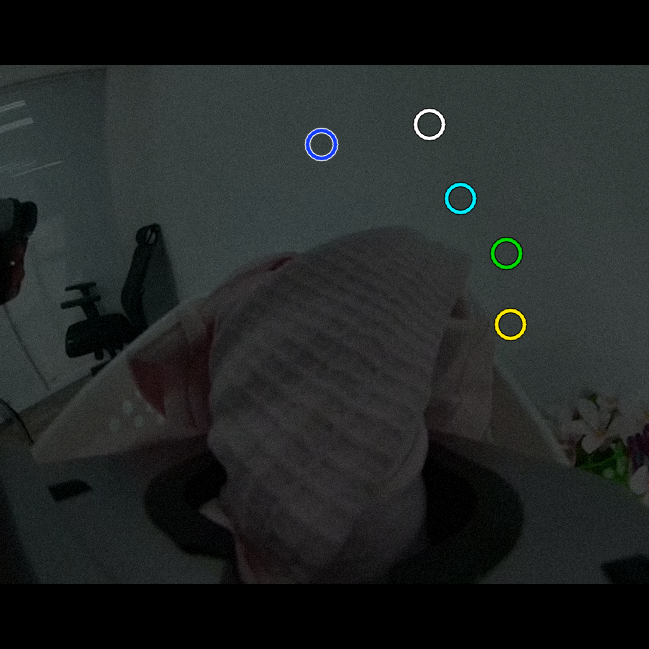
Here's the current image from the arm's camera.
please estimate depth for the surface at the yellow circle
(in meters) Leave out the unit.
0.24
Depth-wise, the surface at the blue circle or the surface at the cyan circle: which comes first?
surface at the cyan circle
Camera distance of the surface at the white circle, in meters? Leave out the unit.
0.20
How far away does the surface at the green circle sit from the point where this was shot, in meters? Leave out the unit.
0.22
